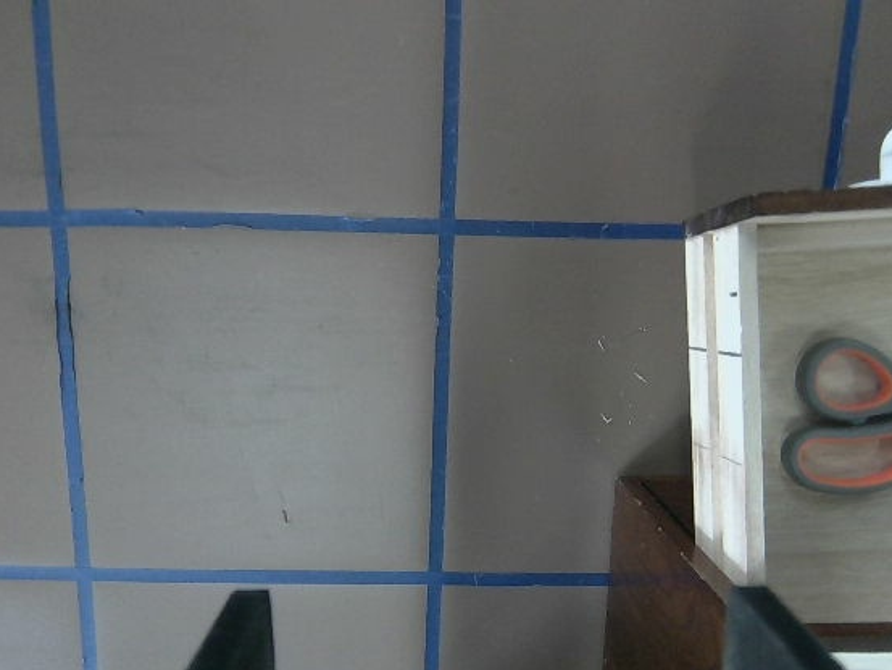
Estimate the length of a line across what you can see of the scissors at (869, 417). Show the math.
Actual size ≈ 7.1 cm
Edges: (854, 493), (882, 354)
Size in the image = √((882 - 854)² + (493 - 354)²) = 142 px
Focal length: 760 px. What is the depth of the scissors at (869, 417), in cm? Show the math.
Depth = focal length · actual size / size in the image = 760 · 7.1 / 142 = 38.0 cm
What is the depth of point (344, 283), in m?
0.47
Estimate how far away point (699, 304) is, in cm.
37.5
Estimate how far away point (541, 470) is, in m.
0.51
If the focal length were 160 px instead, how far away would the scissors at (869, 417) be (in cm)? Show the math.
Depth = focal length · actual size / size in the image = 160 · 7.1 / 142 = 8.0 cm
